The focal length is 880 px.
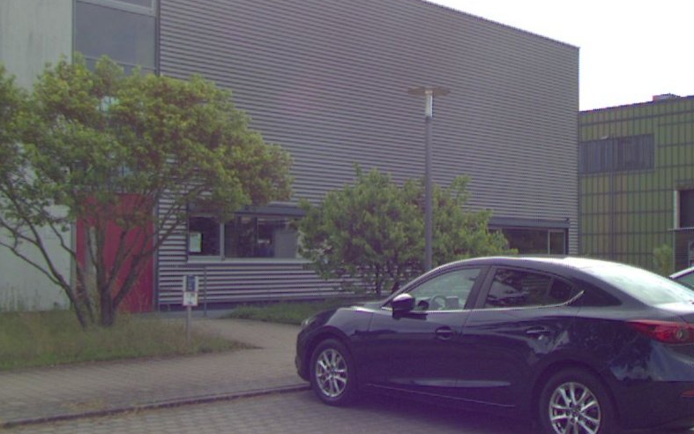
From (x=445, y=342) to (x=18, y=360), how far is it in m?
5.63

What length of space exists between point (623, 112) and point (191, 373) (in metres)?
46.6

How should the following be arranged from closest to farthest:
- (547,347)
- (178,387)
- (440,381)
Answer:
(547,347) < (440,381) < (178,387)

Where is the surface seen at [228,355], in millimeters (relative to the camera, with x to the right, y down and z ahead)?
(-1546, 1752, 11468)

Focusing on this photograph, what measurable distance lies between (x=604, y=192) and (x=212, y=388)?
47.3 m

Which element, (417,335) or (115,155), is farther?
(115,155)

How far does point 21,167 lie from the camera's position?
10974mm

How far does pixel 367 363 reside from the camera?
26.4 feet

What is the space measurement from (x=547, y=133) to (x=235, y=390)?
22.9 m

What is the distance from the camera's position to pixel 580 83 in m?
31.2

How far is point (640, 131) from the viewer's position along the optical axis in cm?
5117

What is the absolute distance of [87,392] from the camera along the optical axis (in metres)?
8.34

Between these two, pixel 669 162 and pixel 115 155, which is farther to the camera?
pixel 669 162

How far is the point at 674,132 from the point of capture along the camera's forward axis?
50.2m

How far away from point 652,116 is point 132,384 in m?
46.8

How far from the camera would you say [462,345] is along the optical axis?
7222 millimetres

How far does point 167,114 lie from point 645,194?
44210 mm

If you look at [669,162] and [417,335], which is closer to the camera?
[417,335]

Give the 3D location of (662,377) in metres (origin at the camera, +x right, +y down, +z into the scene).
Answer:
(2.19, 1.07, 6.01)

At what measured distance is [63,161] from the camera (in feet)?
34.5

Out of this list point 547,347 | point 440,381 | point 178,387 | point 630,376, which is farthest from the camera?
point 178,387

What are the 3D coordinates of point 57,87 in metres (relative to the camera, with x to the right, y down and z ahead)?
(-3.68, -1.58, 11.24)

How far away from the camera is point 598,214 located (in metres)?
53.1
